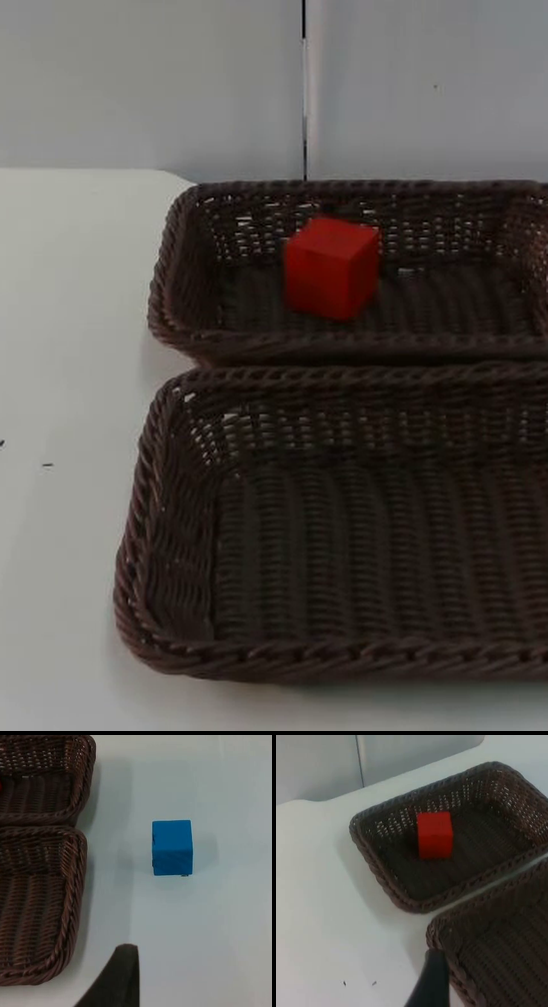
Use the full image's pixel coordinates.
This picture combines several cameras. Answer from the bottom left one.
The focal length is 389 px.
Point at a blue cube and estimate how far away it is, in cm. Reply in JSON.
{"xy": [172, 847], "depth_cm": 45.3}
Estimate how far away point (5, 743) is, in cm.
59.3
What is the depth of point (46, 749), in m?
0.596
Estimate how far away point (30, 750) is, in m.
0.598
